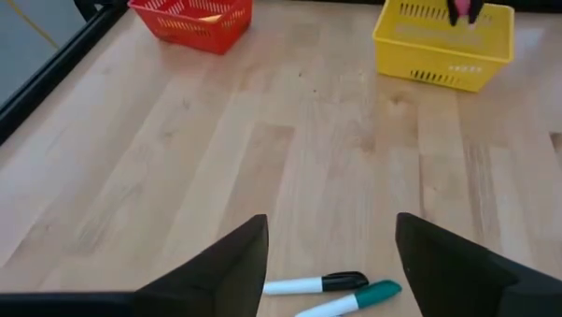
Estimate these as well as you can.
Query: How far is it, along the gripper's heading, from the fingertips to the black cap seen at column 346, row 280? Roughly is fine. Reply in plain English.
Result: The forward offset of the black cap seen at column 346, row 280 from the gripper's fingertips along the gripper's axis is 0.11 m.
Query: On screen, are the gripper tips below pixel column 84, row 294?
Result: No.
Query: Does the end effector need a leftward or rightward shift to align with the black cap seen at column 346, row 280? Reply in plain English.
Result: Relative to the gripper, the black cap seen at column 346, row 280 is on the right.
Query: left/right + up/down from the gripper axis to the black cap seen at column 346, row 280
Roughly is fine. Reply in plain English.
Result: Aligning the claw with the black cap seen at column 346, row 280 in the gripper frame takes 0.03 m to the right and 0.12 m down.
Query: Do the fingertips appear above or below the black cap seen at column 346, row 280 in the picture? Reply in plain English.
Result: The fingertips appear above the black cap seen at column 346, row 280 in the picture.
